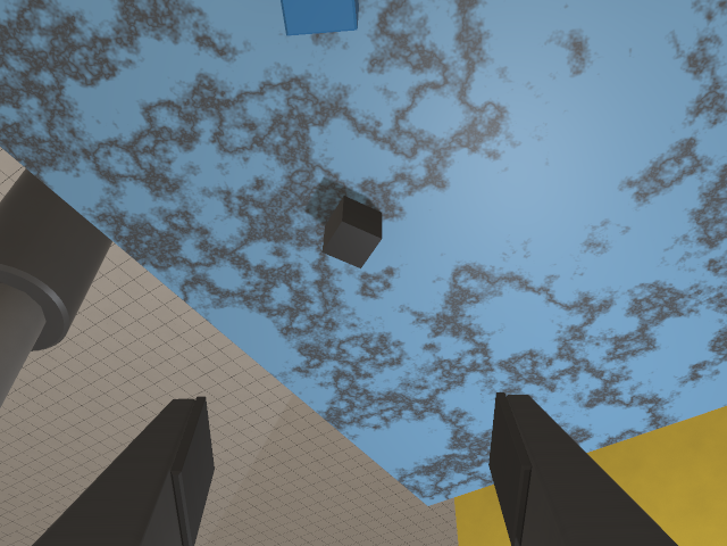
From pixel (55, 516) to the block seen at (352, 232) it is 2255 mm.
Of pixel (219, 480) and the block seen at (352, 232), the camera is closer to the block seen at (352, 232).
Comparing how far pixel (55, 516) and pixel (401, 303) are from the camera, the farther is pixel (55, 516).
